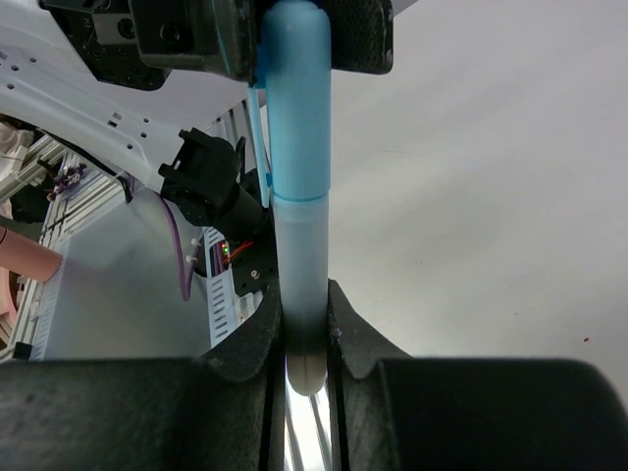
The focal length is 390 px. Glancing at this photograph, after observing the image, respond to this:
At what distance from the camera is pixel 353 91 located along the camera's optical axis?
0.560m

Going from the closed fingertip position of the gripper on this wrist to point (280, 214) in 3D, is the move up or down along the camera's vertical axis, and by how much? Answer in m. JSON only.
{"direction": "up", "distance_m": 0.027}

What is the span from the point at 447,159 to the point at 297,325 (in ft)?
1.168

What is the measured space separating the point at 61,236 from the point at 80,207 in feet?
0.245

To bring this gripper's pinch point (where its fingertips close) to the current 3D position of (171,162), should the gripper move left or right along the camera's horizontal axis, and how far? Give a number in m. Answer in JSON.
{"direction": "left", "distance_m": 0.143}

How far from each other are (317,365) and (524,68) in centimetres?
44.9

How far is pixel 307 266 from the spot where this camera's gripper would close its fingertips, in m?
0.043

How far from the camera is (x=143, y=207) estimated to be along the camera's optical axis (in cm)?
70.1

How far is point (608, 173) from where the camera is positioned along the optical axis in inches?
12.87

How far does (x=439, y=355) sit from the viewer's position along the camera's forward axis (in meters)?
0.324

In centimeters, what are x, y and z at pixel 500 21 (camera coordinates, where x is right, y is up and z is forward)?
(24.0, 27.3, 48.2)

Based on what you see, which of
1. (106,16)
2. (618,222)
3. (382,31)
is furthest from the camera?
(618,222)

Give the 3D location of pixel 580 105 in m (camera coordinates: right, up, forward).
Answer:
(0.262, 0.128, 0.371)

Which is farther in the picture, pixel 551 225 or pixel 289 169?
pixel 551 225

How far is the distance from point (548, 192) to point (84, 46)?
381 millimetres

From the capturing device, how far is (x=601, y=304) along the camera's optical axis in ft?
0.930

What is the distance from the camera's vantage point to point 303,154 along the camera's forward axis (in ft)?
0.301

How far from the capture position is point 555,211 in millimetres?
334

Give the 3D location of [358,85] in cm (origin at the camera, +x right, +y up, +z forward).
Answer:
(6.8, 22.1, 56.1)

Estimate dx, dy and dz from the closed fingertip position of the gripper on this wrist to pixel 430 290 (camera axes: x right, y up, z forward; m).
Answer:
(0.111, -0.030, 0.207)

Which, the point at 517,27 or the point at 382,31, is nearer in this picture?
the point at 382,31

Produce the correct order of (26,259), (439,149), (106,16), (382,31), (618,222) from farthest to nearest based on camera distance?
(26,259)
(439,149)
(618,222)
(106,16)
(382,31)

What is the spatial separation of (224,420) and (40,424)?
22 mm

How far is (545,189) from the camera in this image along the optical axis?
347 millimetres

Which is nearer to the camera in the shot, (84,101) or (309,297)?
(309,297)

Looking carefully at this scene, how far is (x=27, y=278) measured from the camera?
785 mm

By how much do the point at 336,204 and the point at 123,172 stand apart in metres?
0.496
